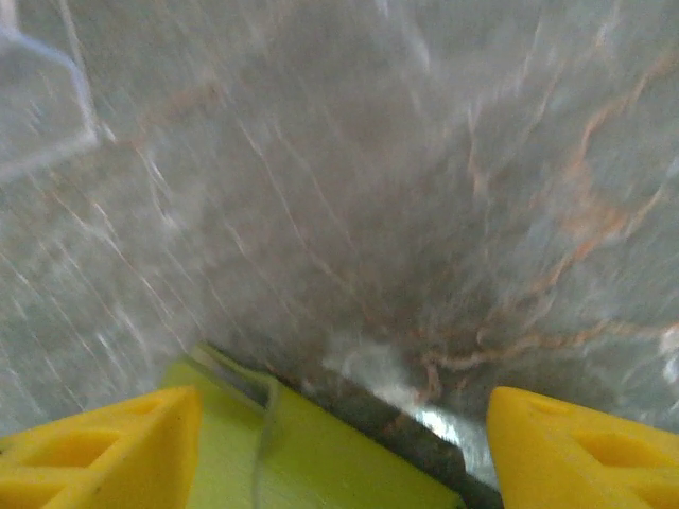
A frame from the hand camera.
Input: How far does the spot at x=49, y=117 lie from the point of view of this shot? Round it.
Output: 0.12 metres, roughly.
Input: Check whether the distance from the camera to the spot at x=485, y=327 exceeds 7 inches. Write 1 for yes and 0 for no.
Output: 0
